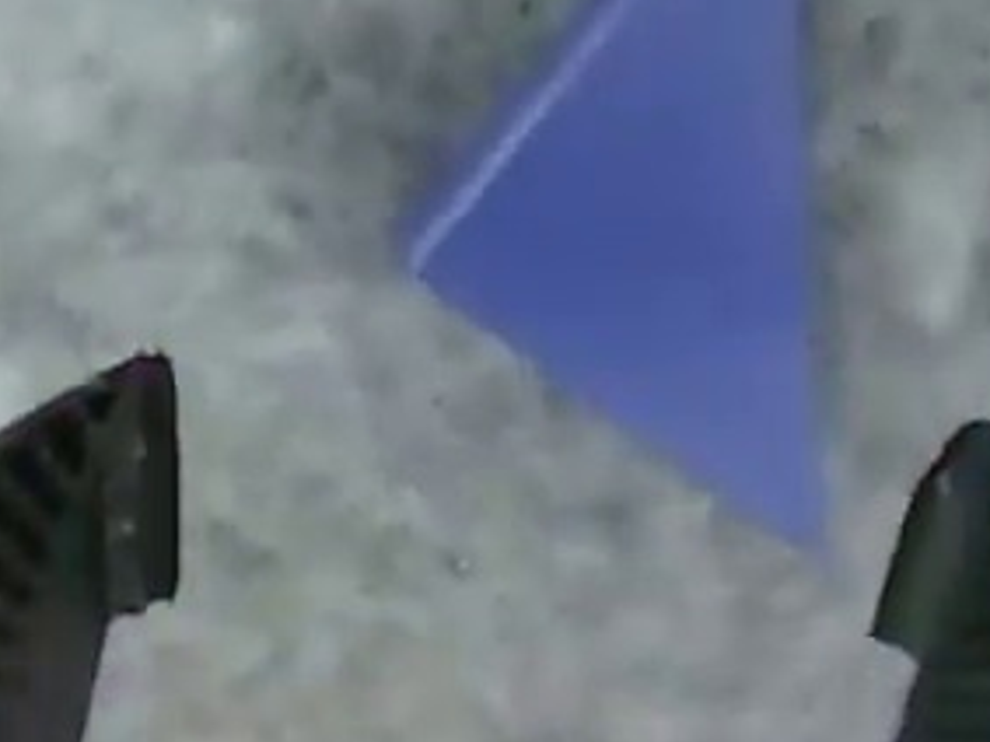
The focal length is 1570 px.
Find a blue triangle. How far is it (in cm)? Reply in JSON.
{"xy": [620, 229], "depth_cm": 13.2}
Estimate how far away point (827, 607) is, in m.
0.15
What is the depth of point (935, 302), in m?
0.14
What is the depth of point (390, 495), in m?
0.15
